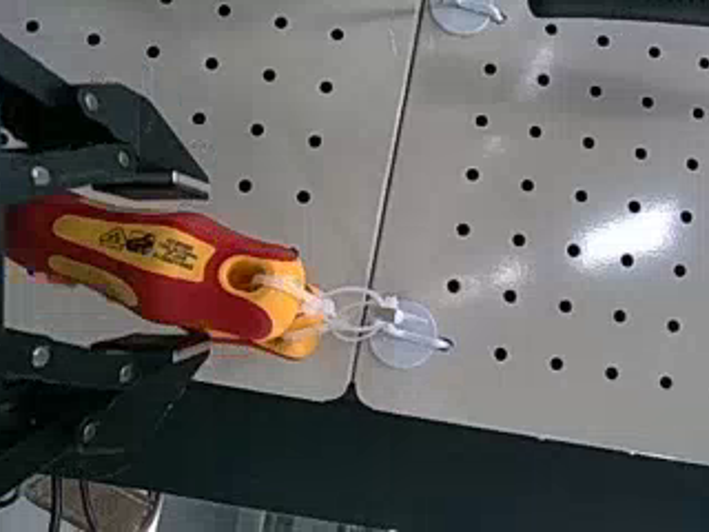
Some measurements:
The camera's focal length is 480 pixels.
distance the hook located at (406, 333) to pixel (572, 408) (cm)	9.2
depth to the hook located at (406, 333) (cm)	23.5
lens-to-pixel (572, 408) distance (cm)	23.1
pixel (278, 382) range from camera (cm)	23.8
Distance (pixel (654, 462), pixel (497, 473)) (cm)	8.4
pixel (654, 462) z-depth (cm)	23.6
